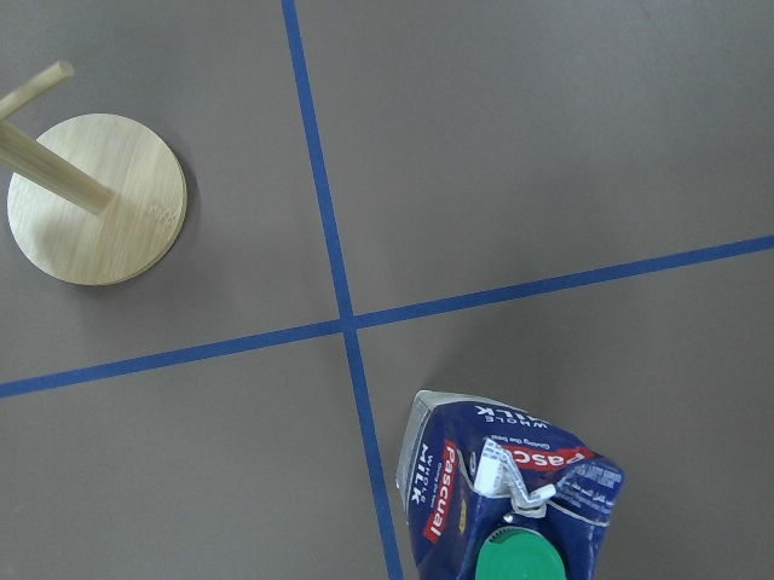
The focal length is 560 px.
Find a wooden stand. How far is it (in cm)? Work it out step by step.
Location: (114, 216)
Edge pixels: (22, 251), (128, 120)
Size in pixels = √((128 − 22)² + (251 − 120)²) = 169 px
Real size ≈ 12.2 cm
Depth = focal length × real size / size in pixels = 560 × 12.2 / 169 = 40.4 cm
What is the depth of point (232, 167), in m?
0.426
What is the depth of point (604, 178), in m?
0.431
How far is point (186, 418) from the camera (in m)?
0.402
